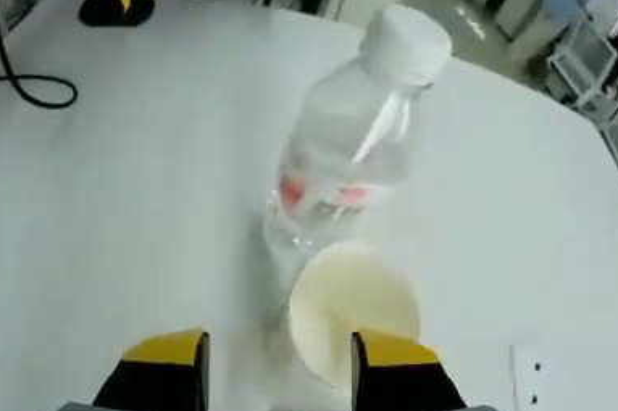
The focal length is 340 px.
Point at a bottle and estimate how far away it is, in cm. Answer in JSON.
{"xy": [344, 158], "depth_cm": 14.0}
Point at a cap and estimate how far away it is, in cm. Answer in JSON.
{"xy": [405, 45], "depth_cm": 10.3}
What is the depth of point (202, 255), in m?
0.23
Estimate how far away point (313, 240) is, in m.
0.20
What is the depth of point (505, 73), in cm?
230.8
